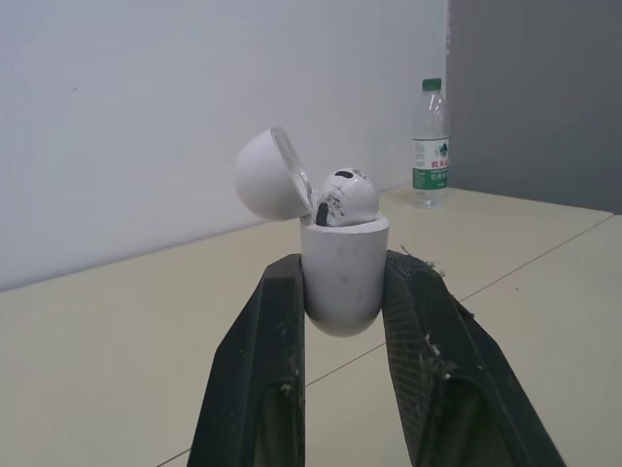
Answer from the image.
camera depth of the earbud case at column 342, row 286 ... 8.4 centimetres
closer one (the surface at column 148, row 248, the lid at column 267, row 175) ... the lid at column 267, row 175
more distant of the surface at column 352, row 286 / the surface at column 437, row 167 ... the surface at column 437, row 167
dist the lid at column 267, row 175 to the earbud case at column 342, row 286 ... 2.9 centimetres
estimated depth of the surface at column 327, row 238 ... 8.1 centimetres
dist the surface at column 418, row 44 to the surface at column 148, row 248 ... 73.6 centimetres
